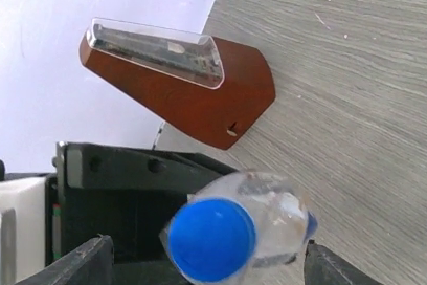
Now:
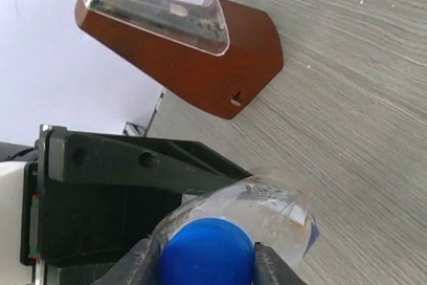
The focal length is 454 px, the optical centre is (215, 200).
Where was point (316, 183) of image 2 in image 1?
[311, 205]
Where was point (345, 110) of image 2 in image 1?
[335, 135]
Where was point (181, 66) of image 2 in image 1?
[179, 99]
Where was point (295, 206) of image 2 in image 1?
moved
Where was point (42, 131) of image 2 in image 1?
[59, 147]
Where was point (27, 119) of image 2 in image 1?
[31, 156]
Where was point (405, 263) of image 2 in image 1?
[398, 275]
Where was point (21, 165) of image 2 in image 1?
[42, 179]
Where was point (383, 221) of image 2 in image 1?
[375, 237]
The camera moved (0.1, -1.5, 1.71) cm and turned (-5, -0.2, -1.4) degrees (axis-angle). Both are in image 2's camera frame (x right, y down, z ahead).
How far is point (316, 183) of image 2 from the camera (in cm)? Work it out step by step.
In image 1: (311, 205)
Lens distortion: small
Corrected for the turn = (311, 205) rotated by (5, 0.2, 1.4) degrees = (313, 168)
Disparity in y = 168 - 183 = -15 px
Pixels from centre = 168 - 200 = -32 px
Depth = (focal length * move down - pixels from centre * move ahead) / disparity = (454 * (-1.5) - (-32) * 1.71) / (-15) = (-681 - (-54.72)) / (-15) = -626.28 / (-15) = 41.8 cm
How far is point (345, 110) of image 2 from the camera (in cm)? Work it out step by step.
In image 1: (335, 135)
Lens distortion: small
Corrected for the turn = (335, 135) rotated by (5, 0.2, 1.4) degrees = (341, 97)
Disparity in y = 97 - 110 = -13 px
Pixels from centre = 97 - 200 = -103 px
Depth = (focal length * move down - pixels from centre * move ahead) / disparity = (454 * (-1.5) - (-103) * 1.71) / (-13) = (-681 - (-176.13)) / (-13) = -504.87 / (-13) = 38.8 cm
